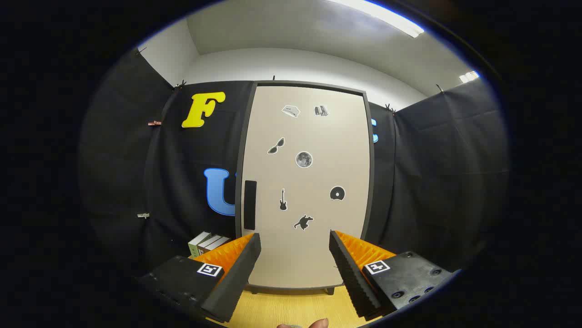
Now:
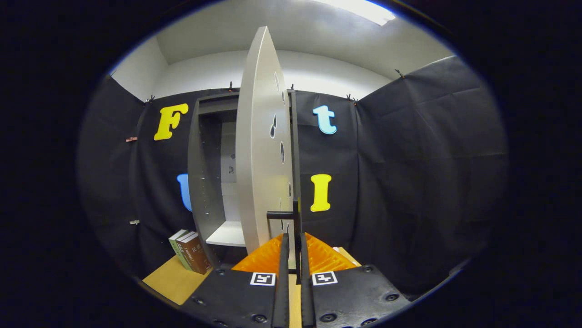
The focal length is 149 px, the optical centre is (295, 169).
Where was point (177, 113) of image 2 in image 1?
[212, 101]
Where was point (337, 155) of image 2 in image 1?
[376, 164]
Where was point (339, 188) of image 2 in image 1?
[373, 198]
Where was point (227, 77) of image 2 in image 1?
[264, 71]
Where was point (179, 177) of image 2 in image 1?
[207, 172]
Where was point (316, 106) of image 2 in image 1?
hidden
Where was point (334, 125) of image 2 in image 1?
[376, 134]
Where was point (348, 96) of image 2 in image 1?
[387, 106]
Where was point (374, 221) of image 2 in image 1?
[403, 234]
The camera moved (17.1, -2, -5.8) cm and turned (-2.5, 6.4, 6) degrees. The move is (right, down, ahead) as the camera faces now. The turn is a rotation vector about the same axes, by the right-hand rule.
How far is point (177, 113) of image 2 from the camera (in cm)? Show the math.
Same point in image 1: (212, 101)
Lens distortion: too large to triangulate
Estimated depth: about 79.4 cm
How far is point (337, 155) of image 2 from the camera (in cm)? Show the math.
Same point in image 1: (376, 164)
Lens distortion: too large to triangulate
Estimated depth: about 122.3 cm
